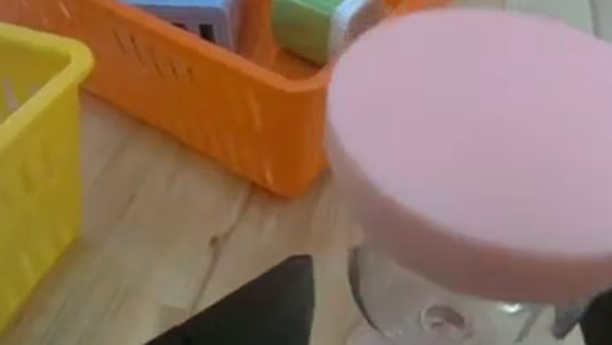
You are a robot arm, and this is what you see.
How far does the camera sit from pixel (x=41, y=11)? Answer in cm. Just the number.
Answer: 18.3
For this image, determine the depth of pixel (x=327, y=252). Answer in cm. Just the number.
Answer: 17.0
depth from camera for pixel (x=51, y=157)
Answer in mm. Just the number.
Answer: 138
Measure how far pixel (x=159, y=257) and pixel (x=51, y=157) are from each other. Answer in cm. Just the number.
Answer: 4.4
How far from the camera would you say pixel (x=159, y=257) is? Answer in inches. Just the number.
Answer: 6.6
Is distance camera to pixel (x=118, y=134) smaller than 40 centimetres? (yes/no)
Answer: Yes.
